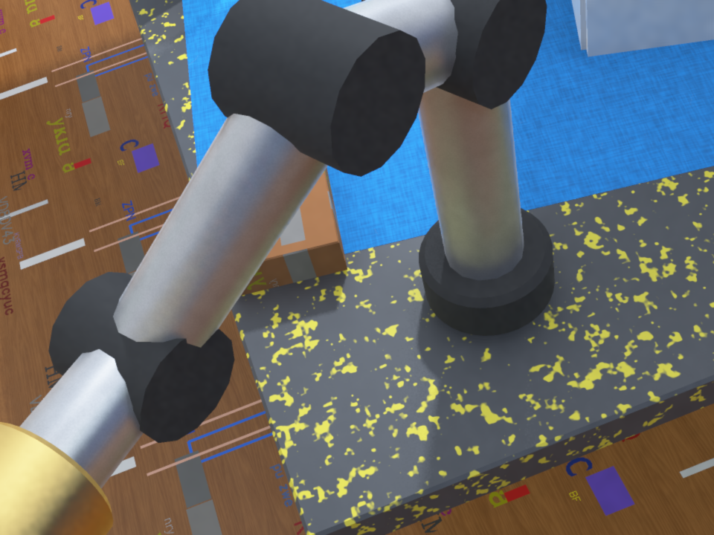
Which of these two is further from the camera: the spot at [391, 302], the spot at [267, 52]? Tell me briefly.
The spot at [391, 302] sits farther back.
Which of these two is further from the camera: the spot at [19, 397], the spot at [456, 198]? Tell me briefly.
The spot at [19, 397] sits farther back.
Could you estimate how far the spot at [498, 317] is from the camera in meters? Tell me briefly.
About 0.599 m from the camera.
